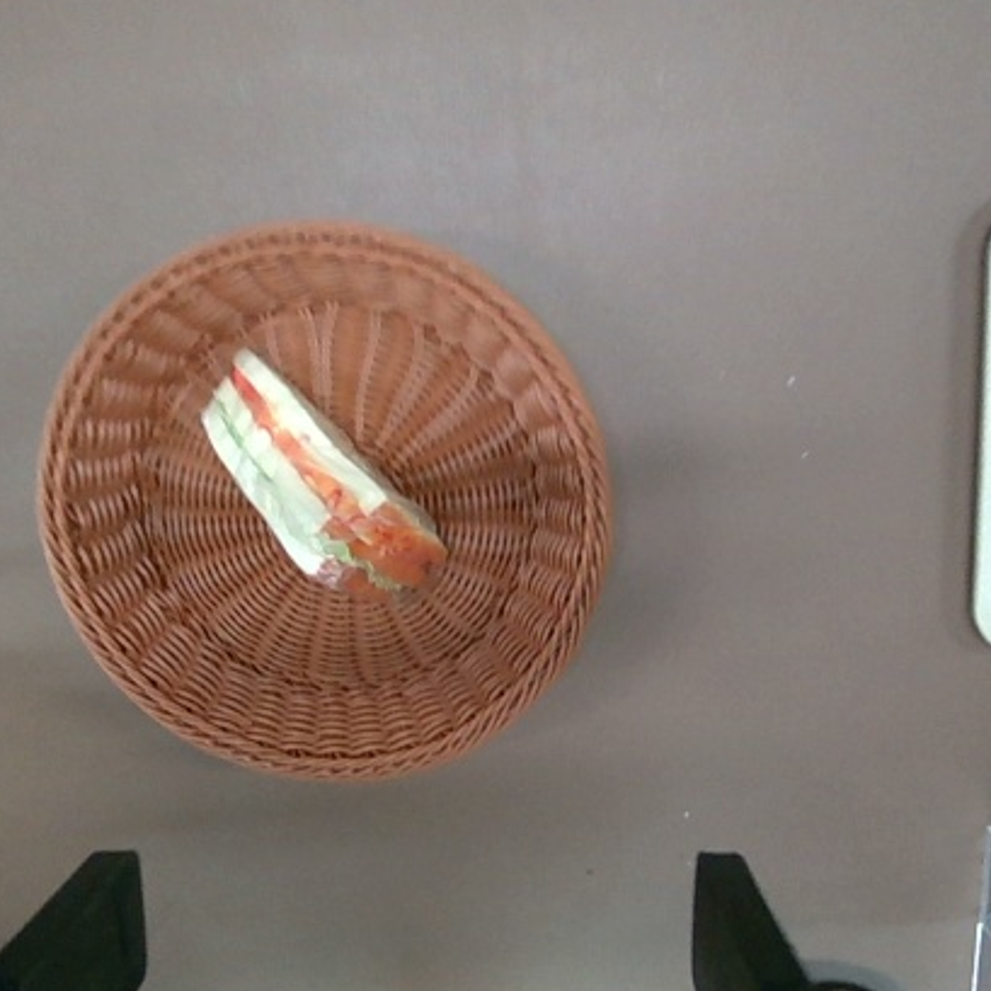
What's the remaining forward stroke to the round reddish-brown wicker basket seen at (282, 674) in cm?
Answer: 38.0 centimetres
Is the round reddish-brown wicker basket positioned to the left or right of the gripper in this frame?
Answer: Left
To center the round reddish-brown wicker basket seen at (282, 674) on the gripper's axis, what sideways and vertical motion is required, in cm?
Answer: Left 11.1 centimetres / down 7.4 centimetres
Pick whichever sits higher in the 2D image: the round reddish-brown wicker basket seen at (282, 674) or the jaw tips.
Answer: The round reddish-brown wicker basket seen at (282, 674)
